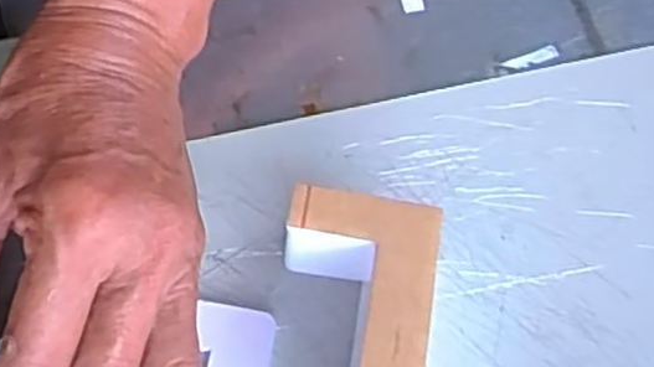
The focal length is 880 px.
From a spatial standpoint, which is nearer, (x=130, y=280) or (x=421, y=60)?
(x=130, y=280)

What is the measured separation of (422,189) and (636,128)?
0.278 ft

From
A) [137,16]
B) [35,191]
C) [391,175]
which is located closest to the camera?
[35,191]

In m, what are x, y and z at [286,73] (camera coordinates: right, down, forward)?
(-0.017, -0.043, 0.348)

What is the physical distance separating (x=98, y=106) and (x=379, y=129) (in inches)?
4.53

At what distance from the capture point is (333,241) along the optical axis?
27.8cm

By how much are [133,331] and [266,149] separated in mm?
99

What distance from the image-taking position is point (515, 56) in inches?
13.99

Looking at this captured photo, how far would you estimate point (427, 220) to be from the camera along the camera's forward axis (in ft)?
0.91

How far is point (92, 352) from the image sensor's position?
0.824 feet

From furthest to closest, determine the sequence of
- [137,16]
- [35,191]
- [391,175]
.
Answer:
1. [391,175]
2. [137,16]
3. [35,191]

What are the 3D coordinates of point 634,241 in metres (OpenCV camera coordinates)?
(0.107, 0.020, 0.326)

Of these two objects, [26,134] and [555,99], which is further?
[555,99]

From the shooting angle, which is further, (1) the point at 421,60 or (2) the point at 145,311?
(1) the point at 421,60

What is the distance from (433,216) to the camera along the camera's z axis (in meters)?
0.28

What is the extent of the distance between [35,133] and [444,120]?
156 millimetres

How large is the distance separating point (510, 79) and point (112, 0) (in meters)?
0.16

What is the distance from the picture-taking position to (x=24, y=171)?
0.25 m

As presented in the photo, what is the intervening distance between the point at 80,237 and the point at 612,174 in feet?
0.65

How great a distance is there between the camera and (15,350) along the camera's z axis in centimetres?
24.4

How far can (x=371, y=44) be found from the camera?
1.162 ft

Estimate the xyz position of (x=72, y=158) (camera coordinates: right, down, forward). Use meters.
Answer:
(-0.074, -0.007, 0.248)

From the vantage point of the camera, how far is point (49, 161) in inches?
9.70
